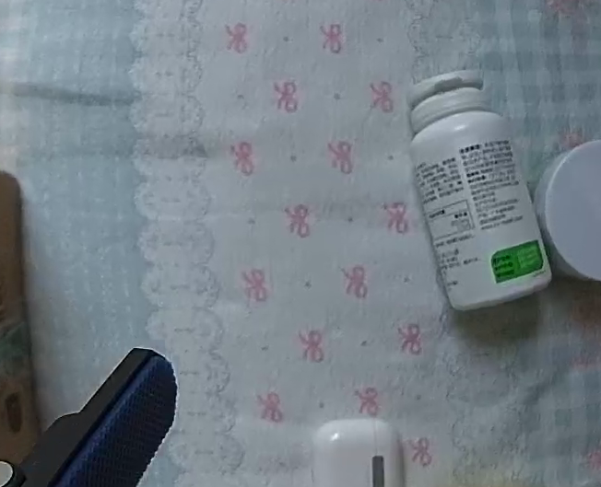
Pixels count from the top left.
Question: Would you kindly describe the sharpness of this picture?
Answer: Somewhat soft and grainy.

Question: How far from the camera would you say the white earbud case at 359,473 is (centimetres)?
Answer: 25.5

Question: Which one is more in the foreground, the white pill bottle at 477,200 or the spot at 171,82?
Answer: white pill bottle at 477,200

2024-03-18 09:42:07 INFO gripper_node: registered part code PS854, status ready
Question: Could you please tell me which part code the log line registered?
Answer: The registered part code is PS854.

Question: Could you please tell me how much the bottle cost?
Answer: Sorry, the photo can't show that.

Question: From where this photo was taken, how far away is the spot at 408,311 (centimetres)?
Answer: 27.2

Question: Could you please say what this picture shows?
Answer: A white bottle with a printed label lies on a pale cloth patterned with pink bows, with a round white object beside it, a glossy white item at the bottom, and a dark gripper part in the lower left corner.

